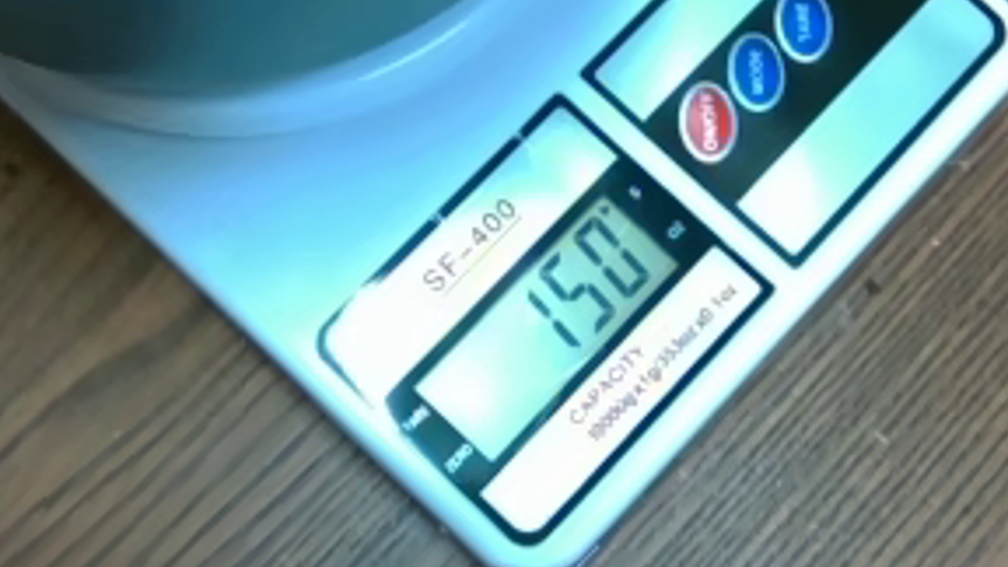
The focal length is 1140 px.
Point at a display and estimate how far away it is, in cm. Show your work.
Position in the image: (596, 271)
Endpoints: (451, 422), (639, 228)
Size in pixels = √((639 - 451)² + (422 - 228)²) = 270 px
True size ≈ 5.1 cm
Depth = focal length · true size / size in pixels = 1140 · 5.1 / 270 = 21.5 cm
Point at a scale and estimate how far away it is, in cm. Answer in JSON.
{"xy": [519, 222], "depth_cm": 21.4}
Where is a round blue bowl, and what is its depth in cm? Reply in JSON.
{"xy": [232, 19], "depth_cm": 15.6}
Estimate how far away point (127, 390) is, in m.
0.23
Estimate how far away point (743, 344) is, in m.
0.21
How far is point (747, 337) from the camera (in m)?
0.21
